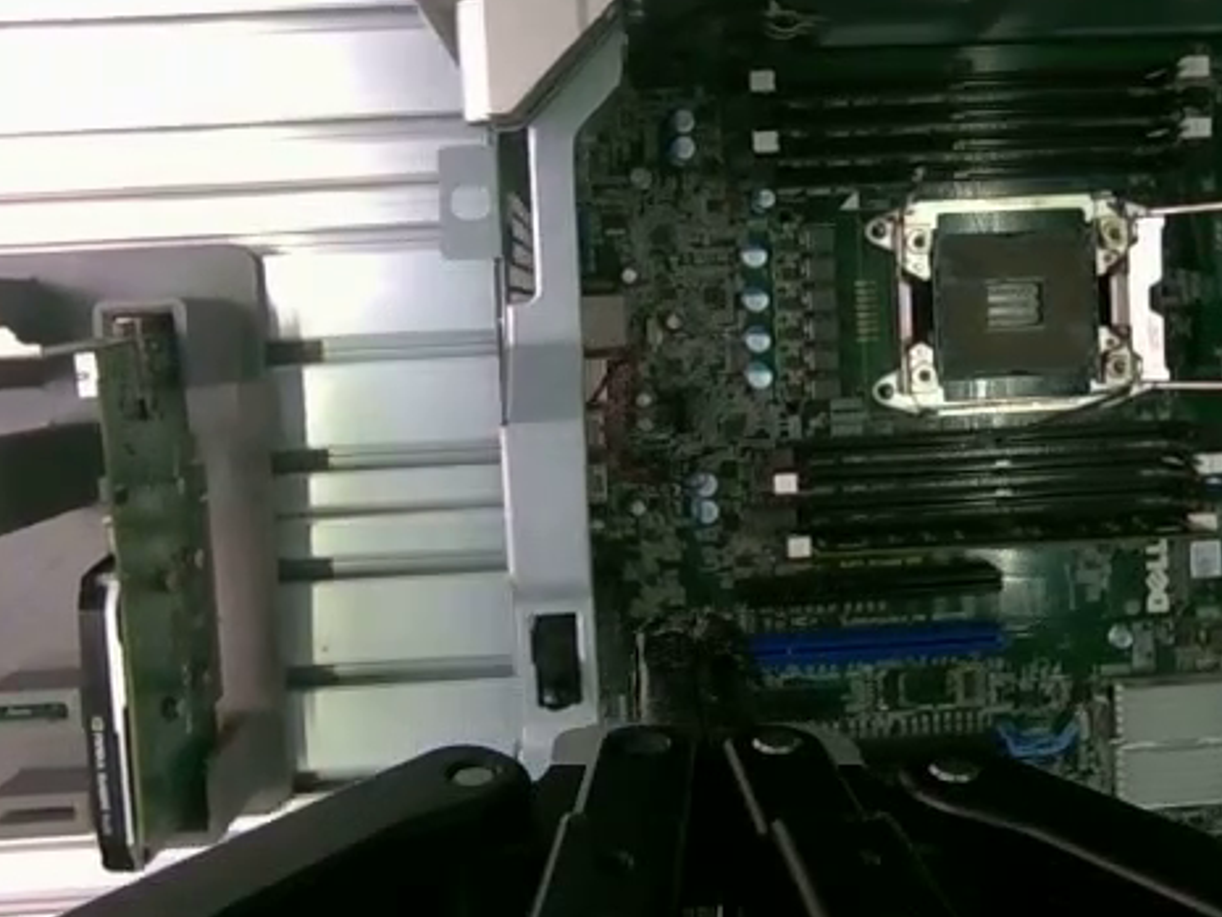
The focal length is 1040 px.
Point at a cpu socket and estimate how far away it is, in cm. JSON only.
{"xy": [1013, 285], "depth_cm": 36.0}
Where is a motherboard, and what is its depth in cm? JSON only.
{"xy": [992, 353], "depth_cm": 36.0}
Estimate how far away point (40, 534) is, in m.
0.369
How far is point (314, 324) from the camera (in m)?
0.376
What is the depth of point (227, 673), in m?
0.371
